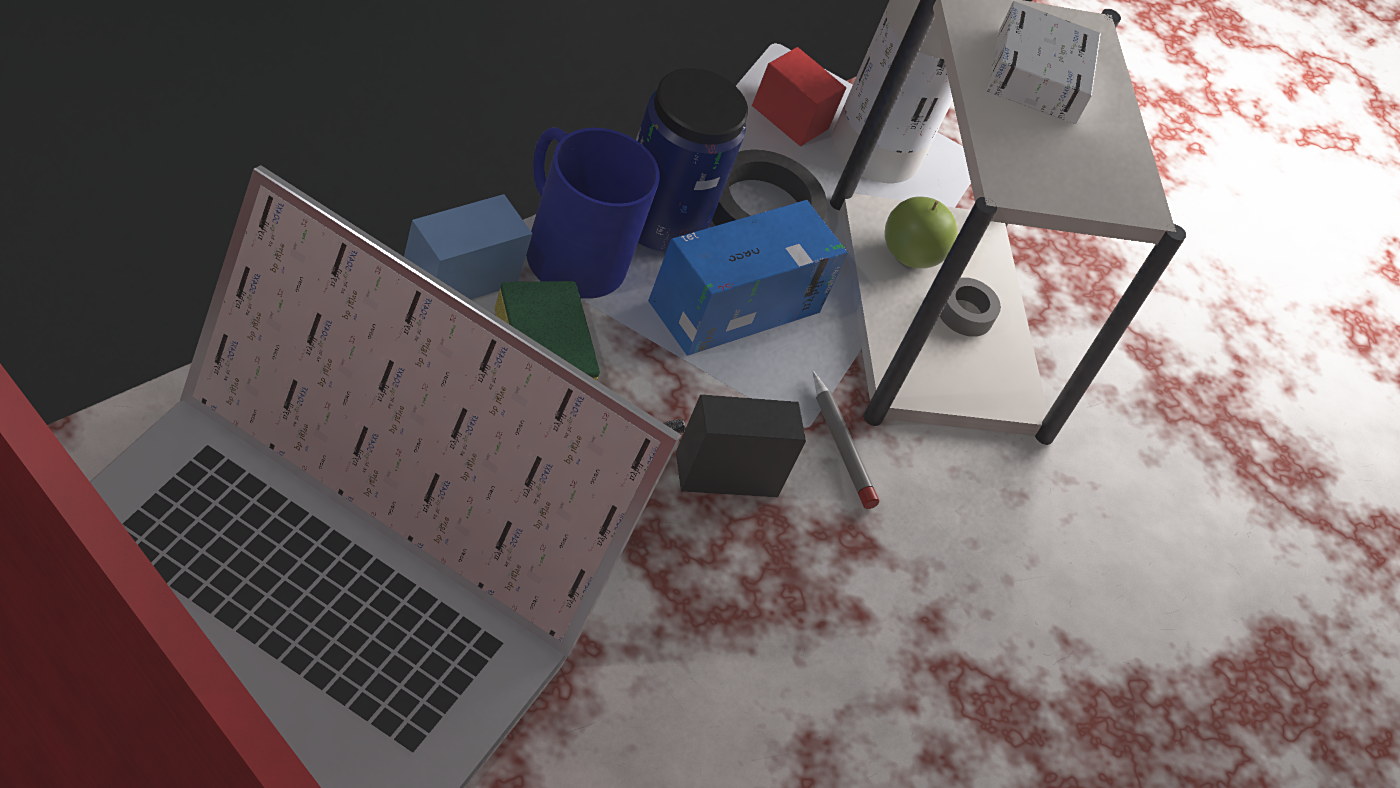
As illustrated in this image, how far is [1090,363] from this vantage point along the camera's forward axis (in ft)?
5.390

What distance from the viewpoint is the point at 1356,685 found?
1647 mm

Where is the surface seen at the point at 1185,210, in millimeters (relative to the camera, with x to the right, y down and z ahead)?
(469, -177, 1967)

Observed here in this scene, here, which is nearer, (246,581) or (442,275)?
(246,581)

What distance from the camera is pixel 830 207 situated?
72.27 inches

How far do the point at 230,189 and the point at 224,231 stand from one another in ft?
0.253

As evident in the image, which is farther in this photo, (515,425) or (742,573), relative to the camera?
(742,573)

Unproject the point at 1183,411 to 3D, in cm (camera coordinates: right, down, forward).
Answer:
(42.6, 1.5, 179.2)

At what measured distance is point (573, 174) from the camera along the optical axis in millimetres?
1686

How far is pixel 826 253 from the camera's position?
168.2 cm

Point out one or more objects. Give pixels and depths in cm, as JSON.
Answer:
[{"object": "jar", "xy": [690, 150], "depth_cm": 164.6}, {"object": "box", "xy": [1044, 62], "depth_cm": 157.1}]

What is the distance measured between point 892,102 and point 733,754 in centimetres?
59.8

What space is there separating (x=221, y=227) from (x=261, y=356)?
1.273 metres

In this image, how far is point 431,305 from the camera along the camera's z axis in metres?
1.371

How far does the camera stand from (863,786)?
4.801ft

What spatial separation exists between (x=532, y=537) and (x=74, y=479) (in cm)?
51.7

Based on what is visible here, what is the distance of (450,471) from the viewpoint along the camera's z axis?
1424 mm

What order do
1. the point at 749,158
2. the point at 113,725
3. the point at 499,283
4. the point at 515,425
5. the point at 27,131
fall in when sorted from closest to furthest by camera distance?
1. the point at 113,725
2. the point at 515,425
3. the point at 499,283
4. the point at 749,158
5. the point at 27,131
